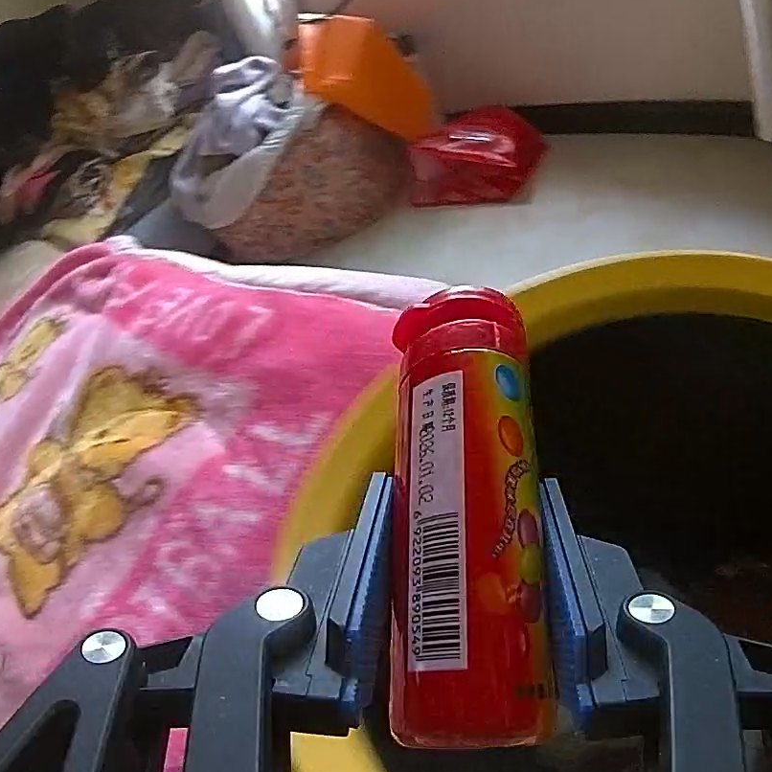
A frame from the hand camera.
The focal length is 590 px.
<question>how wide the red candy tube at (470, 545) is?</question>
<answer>Around 1.1 inches, I'd say.</answer>
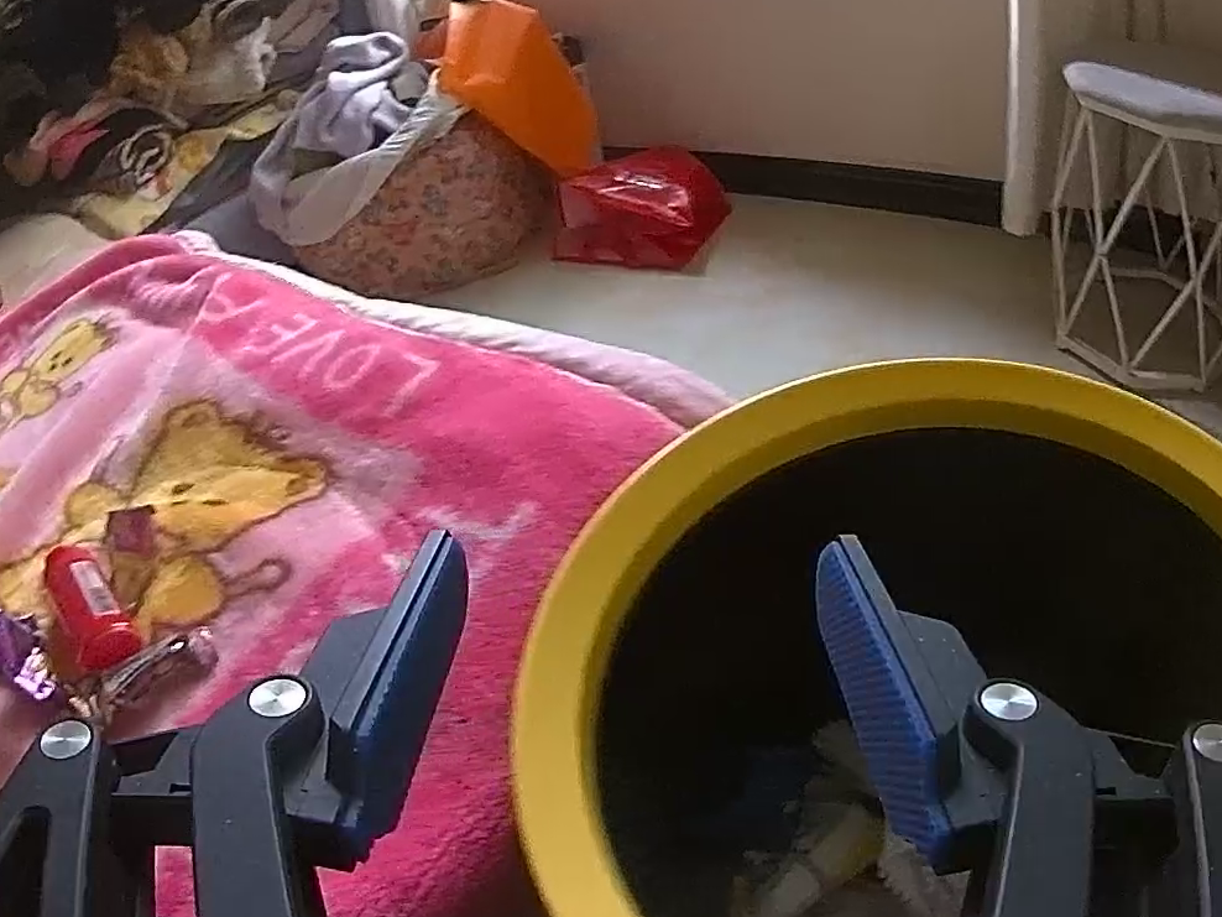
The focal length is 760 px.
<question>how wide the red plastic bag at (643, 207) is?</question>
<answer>Around 13.8 inches, I'd say.</answer>
